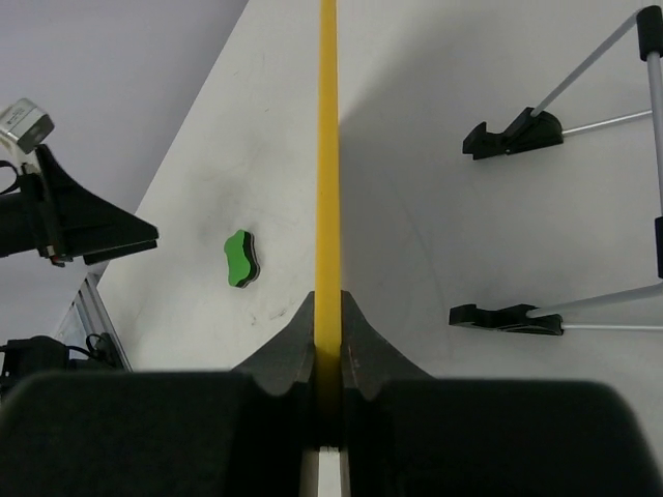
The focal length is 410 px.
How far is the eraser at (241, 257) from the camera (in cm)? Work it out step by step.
True size ~ 7.3 cm
Edge pixels: (238, 231), (245, 286)
Size in pixels = sqrt((245 - 238)**2 + (286 - 231)**2) = 55 px
Depth = focal length * true size / size in pixels = 410 * 7.3 / 55 = 54.4 cm
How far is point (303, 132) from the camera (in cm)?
52.6
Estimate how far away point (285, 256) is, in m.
0.475
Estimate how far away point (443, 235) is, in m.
0.352
